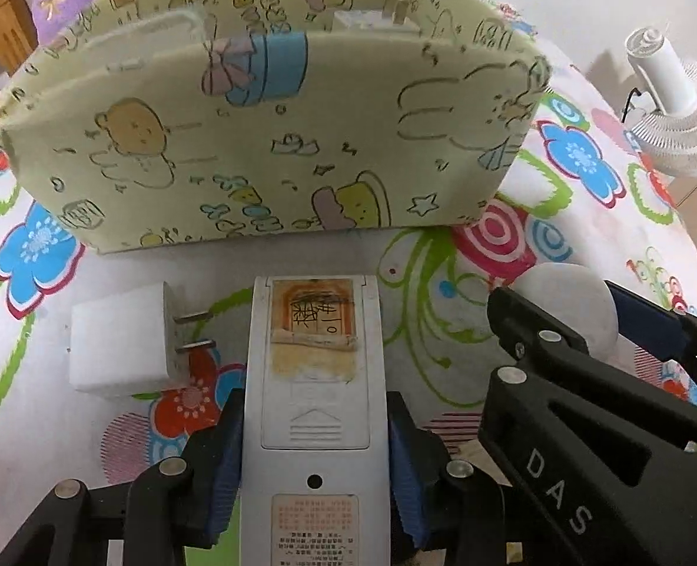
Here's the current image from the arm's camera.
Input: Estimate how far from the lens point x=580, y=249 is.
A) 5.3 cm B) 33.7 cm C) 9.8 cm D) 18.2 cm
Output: D)
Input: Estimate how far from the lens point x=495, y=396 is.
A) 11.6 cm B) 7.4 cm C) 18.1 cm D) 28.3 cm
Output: B)
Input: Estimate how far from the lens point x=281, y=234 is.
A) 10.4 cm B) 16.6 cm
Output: B)
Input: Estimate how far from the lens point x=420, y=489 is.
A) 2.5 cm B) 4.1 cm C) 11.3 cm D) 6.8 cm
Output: D)
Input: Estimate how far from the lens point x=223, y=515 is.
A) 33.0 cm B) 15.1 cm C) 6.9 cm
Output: C)
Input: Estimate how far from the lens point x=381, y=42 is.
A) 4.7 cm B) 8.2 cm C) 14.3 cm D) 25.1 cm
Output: B)
